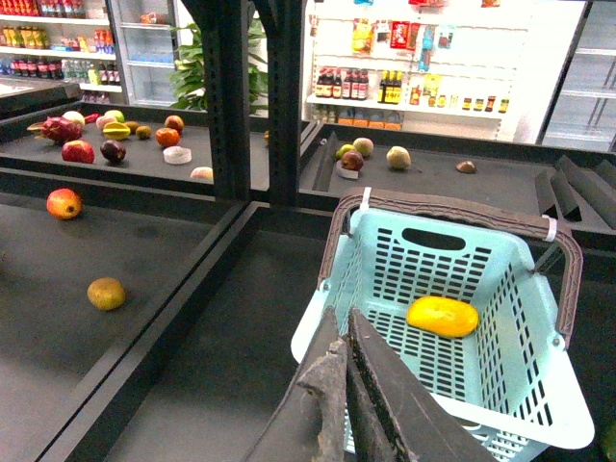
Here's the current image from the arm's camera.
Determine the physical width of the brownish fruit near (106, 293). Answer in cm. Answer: About 6.5 cm across.
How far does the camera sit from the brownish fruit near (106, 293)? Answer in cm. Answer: Maybe 68.4 cm.
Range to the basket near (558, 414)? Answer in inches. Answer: About 14.4 in.
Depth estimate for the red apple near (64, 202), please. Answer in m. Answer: Roughly 0.961 m from the viewpoint.
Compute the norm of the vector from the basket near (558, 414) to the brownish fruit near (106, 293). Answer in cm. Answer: Somewhere around 68.5 cm.
